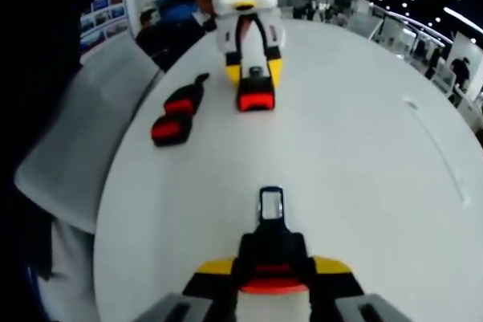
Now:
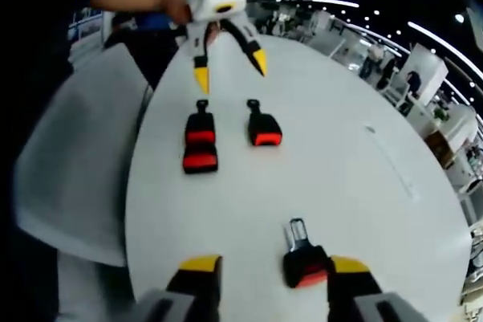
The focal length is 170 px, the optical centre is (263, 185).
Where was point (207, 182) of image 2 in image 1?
[174, 152]
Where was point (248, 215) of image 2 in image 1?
[204, 192]
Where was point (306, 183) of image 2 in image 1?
[303, 157]
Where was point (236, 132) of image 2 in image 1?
[226, 100]
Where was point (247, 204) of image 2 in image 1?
[208, 178]
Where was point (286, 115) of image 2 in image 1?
[298, 80]
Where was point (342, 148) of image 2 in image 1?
[371, 119]
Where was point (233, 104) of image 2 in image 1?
hidden
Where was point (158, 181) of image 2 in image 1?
[136, 153]
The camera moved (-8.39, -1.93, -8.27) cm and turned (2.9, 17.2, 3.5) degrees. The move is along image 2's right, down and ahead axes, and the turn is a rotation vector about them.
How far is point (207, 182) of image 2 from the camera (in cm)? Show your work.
In image 1: (174, 152)
Lens distortion: too large to triangulate
Depth by eye ≈ 23.3 cm
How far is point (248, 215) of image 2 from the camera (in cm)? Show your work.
In image 1: (204, 192)
Lens distortion: small
Without the rotation = (204, 192) rotated by (-2.9, -17.2, -3.5) degrees = (139, 209)
Parallax in x = 139 - 248 = -109 px
Pixels from centre = 139 - 263 = -124 px
Depth = (focal length × move right - pixels from centre × move ahead) / parallax = (170 × (-8.39) - (-124) × (-8.27)) / (-109) = (-1426.3 - 1025.48) / (-109) = -2451.78 / (-109) = 22.5 cm
